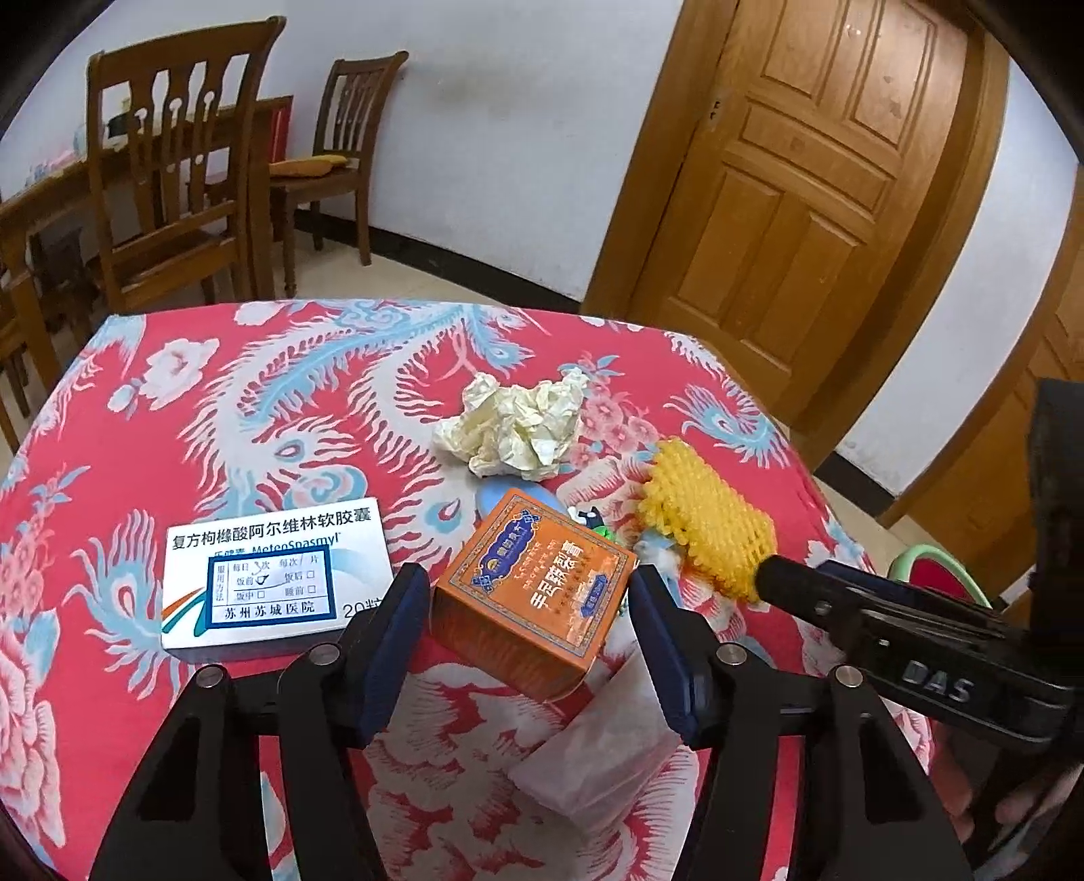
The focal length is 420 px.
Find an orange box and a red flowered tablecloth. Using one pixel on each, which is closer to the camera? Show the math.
Orange box: at (534, 594), depth ≈ 11.1 cm
Red flowered tablecloth: at (203, 435), depth ≈ 16.5 cm
Compare the depths: 11.1 < 16.5
Closer: orange box
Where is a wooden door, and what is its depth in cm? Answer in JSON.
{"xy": [813, 177], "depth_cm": 86.6}
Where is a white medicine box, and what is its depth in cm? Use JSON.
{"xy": [271, 576], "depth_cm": 11.7}
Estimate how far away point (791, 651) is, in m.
0.16
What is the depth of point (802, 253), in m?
1.04
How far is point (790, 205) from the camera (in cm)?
97.1
